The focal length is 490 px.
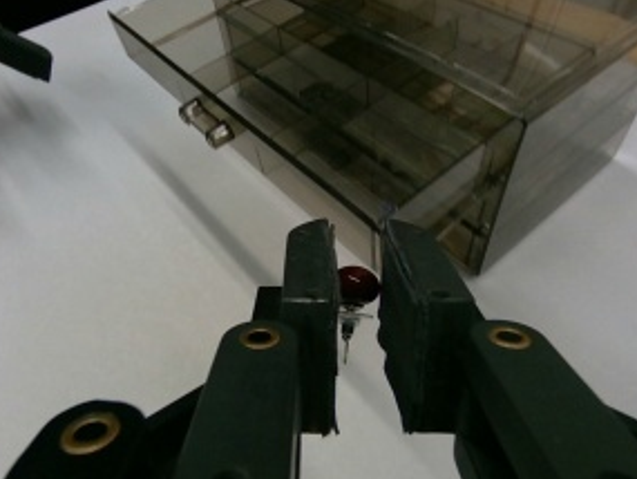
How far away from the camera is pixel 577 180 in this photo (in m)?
0.275

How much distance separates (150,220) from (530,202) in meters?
0.221

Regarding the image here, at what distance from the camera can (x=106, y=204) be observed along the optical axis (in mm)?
318

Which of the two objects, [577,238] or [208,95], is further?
[577,238]

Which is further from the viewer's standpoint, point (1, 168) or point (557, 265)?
point (1, 168)

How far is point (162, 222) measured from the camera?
0.303 m

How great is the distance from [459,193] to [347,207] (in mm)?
50

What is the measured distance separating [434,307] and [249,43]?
0.284m

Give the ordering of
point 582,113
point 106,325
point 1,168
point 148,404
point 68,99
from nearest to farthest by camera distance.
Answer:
1. point 582,113
2. point 148,404
3. point 106,325
4. point 1,168
5. point 68,99

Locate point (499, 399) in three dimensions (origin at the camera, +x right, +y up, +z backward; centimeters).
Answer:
(2.0, -1.8, -5.4)

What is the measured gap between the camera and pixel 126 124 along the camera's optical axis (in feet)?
1.220

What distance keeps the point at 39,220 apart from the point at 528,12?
322 millimetres

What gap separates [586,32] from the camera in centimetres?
24.2

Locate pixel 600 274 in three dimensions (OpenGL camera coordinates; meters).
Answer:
(0.148, -0.018, -0.255)

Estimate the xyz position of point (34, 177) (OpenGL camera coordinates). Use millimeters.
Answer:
(-202, 44, -341)

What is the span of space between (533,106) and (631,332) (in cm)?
12.9

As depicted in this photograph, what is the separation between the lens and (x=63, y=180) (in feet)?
1.107

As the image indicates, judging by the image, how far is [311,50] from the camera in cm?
26.1

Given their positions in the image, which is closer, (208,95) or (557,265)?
(208,95)

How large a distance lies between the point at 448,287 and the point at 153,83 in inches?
15.69

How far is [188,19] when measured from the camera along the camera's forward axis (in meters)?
0.306

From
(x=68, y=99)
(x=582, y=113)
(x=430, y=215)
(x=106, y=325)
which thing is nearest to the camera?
(x=430, y=215)

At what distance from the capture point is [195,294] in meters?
0.268
